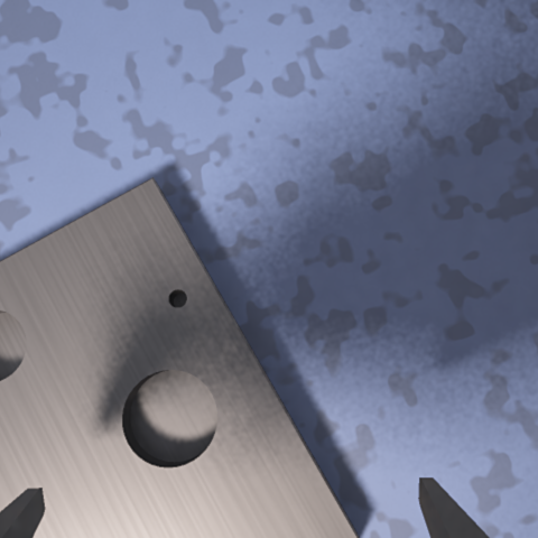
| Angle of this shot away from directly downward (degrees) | 9 |
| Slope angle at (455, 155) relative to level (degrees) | 0 |
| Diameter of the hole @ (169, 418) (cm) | 2 |
